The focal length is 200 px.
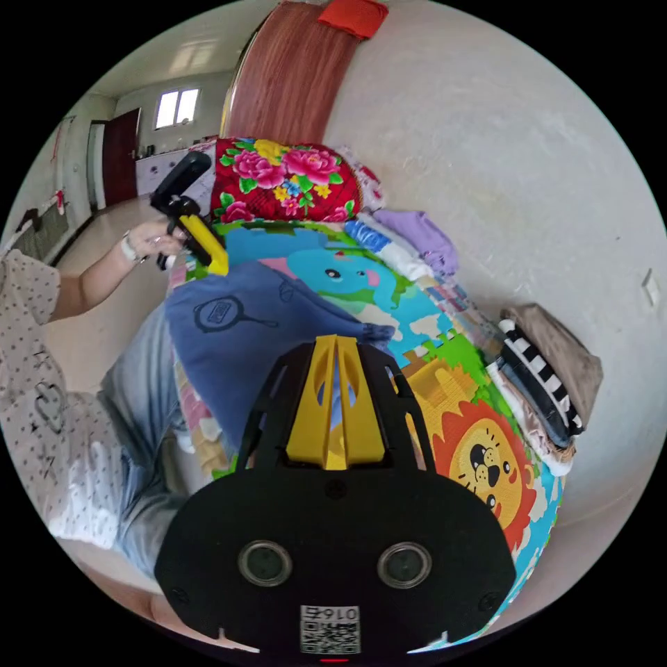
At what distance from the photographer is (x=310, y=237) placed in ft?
2.189

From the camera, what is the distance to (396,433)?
6.4 centimetres

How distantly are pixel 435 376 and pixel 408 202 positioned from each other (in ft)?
3.003

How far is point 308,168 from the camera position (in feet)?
2.273

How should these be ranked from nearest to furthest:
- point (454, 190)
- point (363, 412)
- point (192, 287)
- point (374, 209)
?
point (363, 412)
point (192, 287)
point (454, 190)
point (374, 209)

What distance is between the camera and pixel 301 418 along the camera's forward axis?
0.070m

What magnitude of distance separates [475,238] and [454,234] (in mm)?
103

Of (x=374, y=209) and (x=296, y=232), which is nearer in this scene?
(x=296, y=232)

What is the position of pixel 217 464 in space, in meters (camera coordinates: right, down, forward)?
(-0.168, 0.178, 0.214)

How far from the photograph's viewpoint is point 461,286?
788mm

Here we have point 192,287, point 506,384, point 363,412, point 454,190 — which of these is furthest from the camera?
point 454,190

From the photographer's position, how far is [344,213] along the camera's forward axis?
80.8 centimetres

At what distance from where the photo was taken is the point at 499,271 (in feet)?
2.029

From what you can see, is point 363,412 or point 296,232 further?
point 296,232

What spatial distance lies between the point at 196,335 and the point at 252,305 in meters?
0.116

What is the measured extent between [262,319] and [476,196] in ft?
3.127

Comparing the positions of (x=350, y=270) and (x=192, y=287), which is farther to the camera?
(x=350, y=270)

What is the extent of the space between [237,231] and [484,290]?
3.334 ft

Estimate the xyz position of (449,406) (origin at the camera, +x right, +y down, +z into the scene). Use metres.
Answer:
(0.242, 0.144, 0.359)

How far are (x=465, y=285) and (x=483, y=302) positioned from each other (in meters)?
0.112

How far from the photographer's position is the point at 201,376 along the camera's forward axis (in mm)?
242

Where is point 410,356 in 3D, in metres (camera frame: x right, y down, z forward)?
(0.169, 0.041, 0.424)

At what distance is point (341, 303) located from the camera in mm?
466
